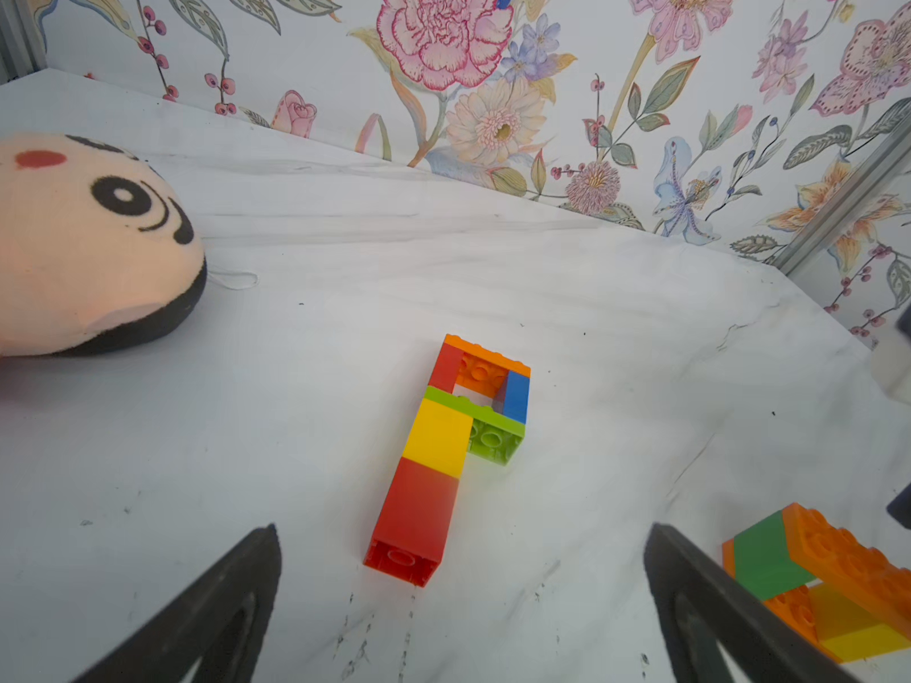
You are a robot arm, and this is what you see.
Question: Seen from the reverse side of a transparent slide of this photo, which side of the orange brick at (851,567) is the pink plush doll at (65,252) on: right or left?
Answer: right

Question: Someone named the side of the pink plush doll at (65,252) that the yellow brick at (437,444) is on and got it right. Which side did they name, left or right?
Answer: right

Question: An arrow drawn on the photo from the yellow brick at (437,444) to the orange brick at (851,567) points which way horizontally, right or left?
Answer: right

Question: If you crop this photo from the top edge downward, is the yellow brick at (437,444) the last of the two to be cut away, compared with the pink plush doll at (65,252)?
Answer: yes

